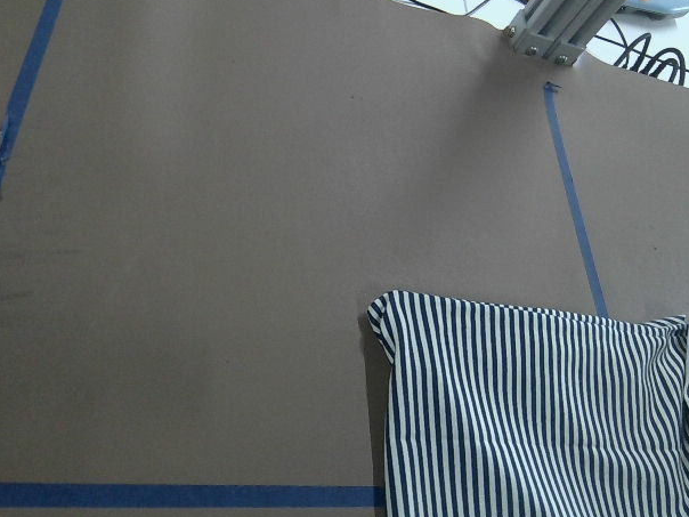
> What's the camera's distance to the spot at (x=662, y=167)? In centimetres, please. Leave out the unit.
48.2
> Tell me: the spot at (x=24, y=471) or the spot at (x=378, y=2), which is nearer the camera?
spot at (x=24, y=471)
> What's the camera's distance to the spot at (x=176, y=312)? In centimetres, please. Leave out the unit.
28.7
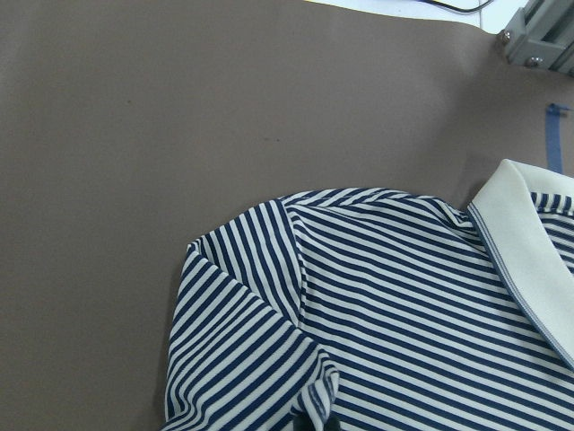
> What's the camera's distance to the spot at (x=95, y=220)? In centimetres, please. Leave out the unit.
23.2
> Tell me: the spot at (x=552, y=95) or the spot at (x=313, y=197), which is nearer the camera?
spot at (x=313, y=197)
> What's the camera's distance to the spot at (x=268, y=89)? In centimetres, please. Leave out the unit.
27.5
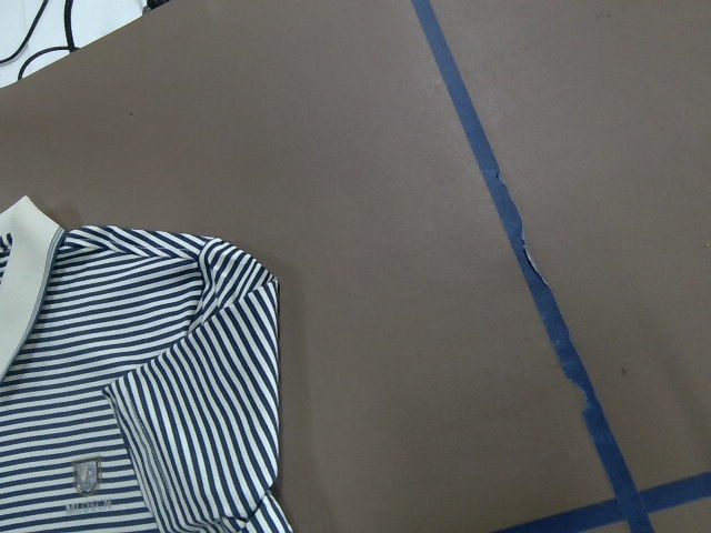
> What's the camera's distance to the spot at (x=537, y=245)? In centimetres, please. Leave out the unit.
27.8
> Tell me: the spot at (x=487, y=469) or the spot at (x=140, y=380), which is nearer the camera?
spot at (x=487, y=469)
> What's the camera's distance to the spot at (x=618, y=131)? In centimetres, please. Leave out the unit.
28.1
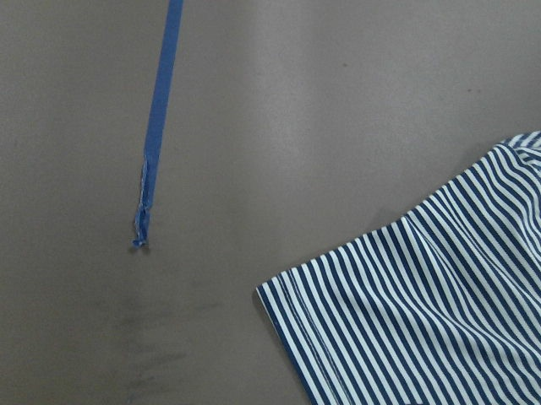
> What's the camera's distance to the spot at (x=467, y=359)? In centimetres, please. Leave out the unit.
21.7
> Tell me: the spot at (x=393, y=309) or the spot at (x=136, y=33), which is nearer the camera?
spot at (x=393, y=309)
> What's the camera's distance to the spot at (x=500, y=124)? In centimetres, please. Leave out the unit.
27.1
